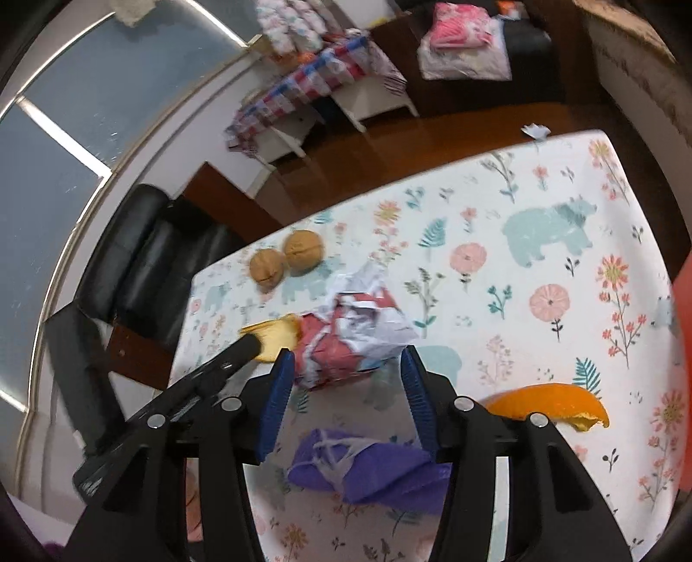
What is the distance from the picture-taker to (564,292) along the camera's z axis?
4.14 inches

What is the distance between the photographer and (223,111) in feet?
5.02

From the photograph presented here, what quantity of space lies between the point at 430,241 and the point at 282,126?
1.78m

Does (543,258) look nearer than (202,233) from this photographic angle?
Yes

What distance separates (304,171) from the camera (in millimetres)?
1584

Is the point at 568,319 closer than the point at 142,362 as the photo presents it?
Yes

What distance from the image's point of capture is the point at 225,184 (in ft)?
3.11

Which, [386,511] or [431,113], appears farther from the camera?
[431,113]

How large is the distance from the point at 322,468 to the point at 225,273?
27.3 cm

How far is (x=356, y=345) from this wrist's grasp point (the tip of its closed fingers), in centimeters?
0.8

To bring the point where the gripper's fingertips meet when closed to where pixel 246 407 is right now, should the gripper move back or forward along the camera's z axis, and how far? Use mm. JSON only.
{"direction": "back", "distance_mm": 54}

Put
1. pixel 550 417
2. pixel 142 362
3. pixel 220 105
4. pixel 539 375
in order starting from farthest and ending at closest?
pixel 220 105, pixel 142 362, pixel 539 375, pixel 550 417

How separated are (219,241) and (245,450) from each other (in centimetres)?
103.3

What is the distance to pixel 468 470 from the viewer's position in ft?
0.16

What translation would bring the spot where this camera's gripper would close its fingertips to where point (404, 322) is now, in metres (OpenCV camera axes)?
(0.028, -0.017, 0.006)

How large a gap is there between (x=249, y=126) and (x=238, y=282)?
5.491 ft

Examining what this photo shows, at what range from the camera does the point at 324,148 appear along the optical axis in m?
1.58

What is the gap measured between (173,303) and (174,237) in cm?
44.1

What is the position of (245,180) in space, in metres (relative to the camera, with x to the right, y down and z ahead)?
(-0.778, -0.790, 1.813)

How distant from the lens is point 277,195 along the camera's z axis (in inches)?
64.89

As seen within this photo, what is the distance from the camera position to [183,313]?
33.85 inches

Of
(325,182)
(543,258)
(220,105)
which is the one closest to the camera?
(543,258)

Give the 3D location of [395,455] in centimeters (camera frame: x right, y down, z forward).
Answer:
(2.2, 7.9, 10.3)

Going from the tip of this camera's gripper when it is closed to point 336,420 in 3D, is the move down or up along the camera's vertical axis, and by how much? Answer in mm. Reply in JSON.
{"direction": "down", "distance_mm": 47}

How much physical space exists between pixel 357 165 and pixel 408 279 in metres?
1.24

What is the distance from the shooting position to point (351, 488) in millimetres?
99

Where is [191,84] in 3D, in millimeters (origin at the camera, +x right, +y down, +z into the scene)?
(-1131, -1454, 1271)
